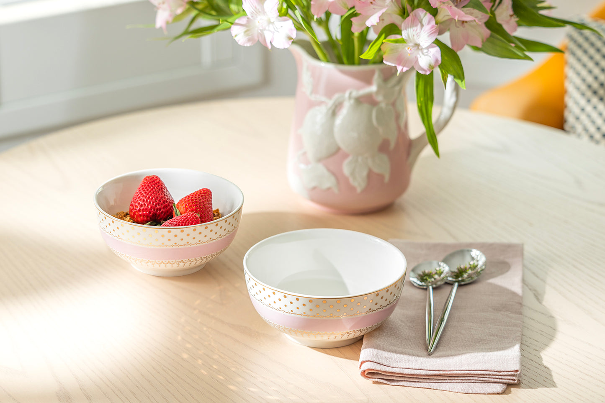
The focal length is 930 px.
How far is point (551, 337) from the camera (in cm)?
72.7
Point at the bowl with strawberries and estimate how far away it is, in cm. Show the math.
Pixel: (168, 219)
Endpoints: (97, 219), (240, 218)
Size in pixels = √((240 - 97)² + (219 - 218)²) = 143 px
Actual size ≈ 12.0 cm
Distance = focal length · actual size / size in pixels = 930 · 12.0 / 143 = 78.0 cm
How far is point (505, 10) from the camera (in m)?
0.768
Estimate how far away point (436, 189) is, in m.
0.975
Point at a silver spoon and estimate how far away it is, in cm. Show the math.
Pixel: (457, 276)
Endpoints: (428, 354), (472, 250)
Size in pixels = √((472 - 428)² + (354 - 250)²) = 113 px
Actual size ≈ 9.7 cm
Distance = focal length · actual size / size in pixels = 930 · 9.7 / 113 = 79.8 cm
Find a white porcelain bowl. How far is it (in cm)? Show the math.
Pixel: (325, 283)
Endpoints: (246, 282), (402, 285)
Size in pixels = √((402 - 246)² + (285 - 282)²) = 156 px
Actual size ≈ 12.5 cm
Distance = focal length · actual size / size in pixels = 930 · 12.5 / 156 = 74.5 cm
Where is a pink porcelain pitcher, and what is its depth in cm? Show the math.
Pixel: (353, 133)
Endpoints: (348, 65), (358, 211)
Size in pixels = √((358 - 348)² + (211 - 65)²) = 146 px
Actual size ≈ 13.7 cm
Distance = focal length · actual size / size in pixels = 930 · 13.7 / 146 = 87.3 cm
